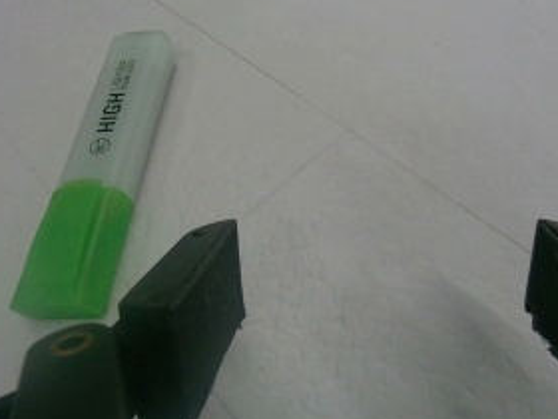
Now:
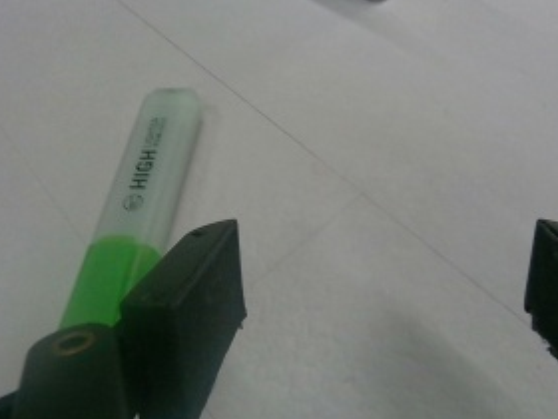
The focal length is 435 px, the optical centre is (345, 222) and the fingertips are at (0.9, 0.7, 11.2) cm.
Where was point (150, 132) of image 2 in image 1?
[118, 75]
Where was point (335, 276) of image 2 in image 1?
[321, 214]
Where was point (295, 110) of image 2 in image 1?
[275, 50]
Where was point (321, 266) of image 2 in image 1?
[306, 204]
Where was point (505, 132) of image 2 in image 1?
[501, 61]
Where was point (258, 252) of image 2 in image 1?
[237, 194]
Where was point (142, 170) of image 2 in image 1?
[109, 113]
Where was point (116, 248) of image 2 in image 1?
[82, 192]
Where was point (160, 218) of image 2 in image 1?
[130, 162]
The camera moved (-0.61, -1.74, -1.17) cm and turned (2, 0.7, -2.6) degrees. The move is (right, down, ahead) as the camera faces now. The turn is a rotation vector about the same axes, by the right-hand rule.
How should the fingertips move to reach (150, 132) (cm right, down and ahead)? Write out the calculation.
Same point in image 1: (118, 75)
Lens distortion: small
Corrected for the turn = (118, 75) rotated by (-2, -0.7, 2.6) degrees = (120, 81)
Parallax in y = 81 - 132 = -51 px
Pixels from centre = 81 - 222 = -141 px
Depth = (focal length * move down - pixels from centre * move ahead) / parallax = (435 * (-1.74) - (-141) * (-1.17)) / (-51) = (-756.9 - 164.97) / (-51) = -921.87 / (-51) = 18.1 cm
Right of the camera = (x - centre x) * depth / focal length = (150 - 345) * 18.1 / 435 = -8.1 cm
Down from the camera = (y - centre y) * depth / focal length = (132 - 222) * 18.1 / 435 = -3.7 cm
Offset = (right, down, depth) - fingertips = (-8.1, -3.7, 18.1) - (0.9, 0.7, 11.2) = (-9.0, -4.4, 6.9) cm
If I closed now, would that point be between the fingertips? no
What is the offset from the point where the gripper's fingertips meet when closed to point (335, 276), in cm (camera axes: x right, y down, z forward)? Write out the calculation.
Same point in image 1: (321, 214)
Lens distortion: small
Corrected for the turn = (321, 214) rotated by (-2, -0.7, 2.6) degrees = (316, 228)
Parallax in y = 228 - 276 = -48 px
Pixels from centre = 228 - 222 = 6 px
Depth = (focal length * move down - pixels from centre * move ahead) / parallax = (435 * (-1.74) - 6 * (-1.17)) / (-48) = (-756.9 - (-7.02)) / (-48) = -749.88 / (-48) = 15.6 cm
Right of the camera = (x - centre x) * depth / focal length = (335 - 345) * 15.6 / 435 = -0.4 cm
Down from the camera = (y - centre y) * depth / focal length = (276 - 222) * 15.6 / 435 = 1.9 cm
Offset = (right, down, depth) - fingertips = (-0.4, 1.9, 15.6) - (0.9, 0.7, 11.2) = (-1.3, 1.2, 4.4) cm
If I closed now, would that point be between the fingertips? no
